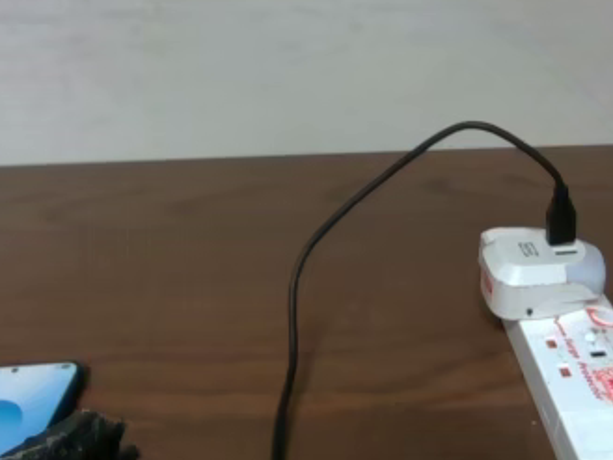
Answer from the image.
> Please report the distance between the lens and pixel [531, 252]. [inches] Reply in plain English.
Pixel [531, 252] sits 13.1 in from the camera.
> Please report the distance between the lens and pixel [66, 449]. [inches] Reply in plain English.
Pixel [66, 449] sits 3.4 in from the camera.
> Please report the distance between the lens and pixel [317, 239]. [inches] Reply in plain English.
Pixel [317, 239] sits 17.3 in from the camera.
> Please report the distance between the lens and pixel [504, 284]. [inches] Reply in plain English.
Pixel [504, 284] sits 12.9 in from the camera.
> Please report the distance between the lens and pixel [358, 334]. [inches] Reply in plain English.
Pixel [358, 334] sits 14.7 in from the camera.
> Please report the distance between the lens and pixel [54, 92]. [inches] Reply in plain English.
Pixel [54, 92] sits 23.9 in from the camera.
